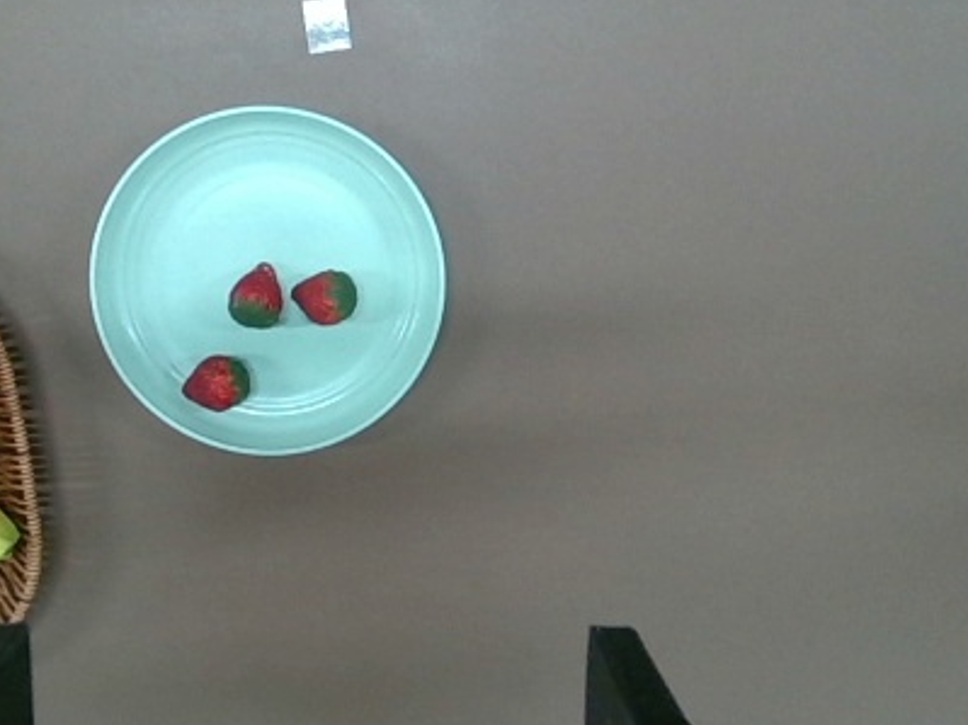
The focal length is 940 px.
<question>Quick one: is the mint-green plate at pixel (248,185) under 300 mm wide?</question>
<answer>Yes</answer>
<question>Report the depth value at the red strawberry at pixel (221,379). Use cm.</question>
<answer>Approximately 52.7 cm</answer>
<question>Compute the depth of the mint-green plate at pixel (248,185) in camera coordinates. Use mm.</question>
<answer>Approximately 535 mm</answer>
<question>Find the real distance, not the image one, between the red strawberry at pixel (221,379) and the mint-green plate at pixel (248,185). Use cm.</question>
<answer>Approximately 11.1 cm</answer>
